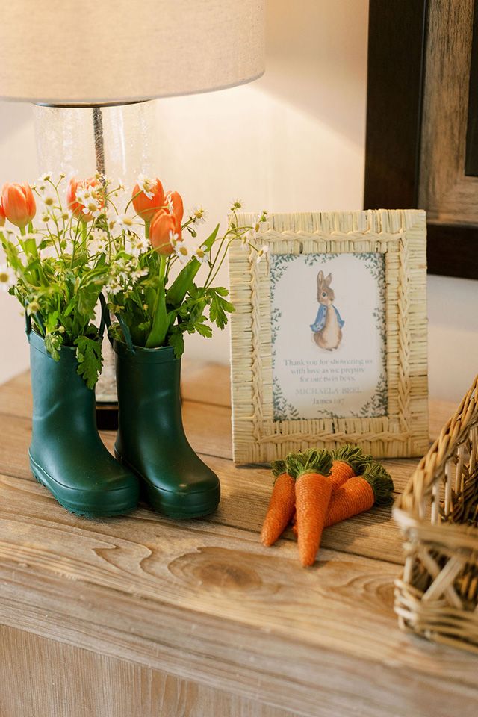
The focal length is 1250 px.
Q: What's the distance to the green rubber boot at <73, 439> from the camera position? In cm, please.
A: 127.6 centimeters
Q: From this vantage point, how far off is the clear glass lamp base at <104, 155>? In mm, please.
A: 1390 millimeters
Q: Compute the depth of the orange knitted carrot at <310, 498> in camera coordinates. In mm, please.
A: 1222 millimeters
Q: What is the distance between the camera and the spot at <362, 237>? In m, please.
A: 1.341 meters
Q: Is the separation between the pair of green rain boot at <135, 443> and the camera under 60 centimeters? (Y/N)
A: N
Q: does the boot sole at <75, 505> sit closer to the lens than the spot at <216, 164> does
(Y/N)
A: Y
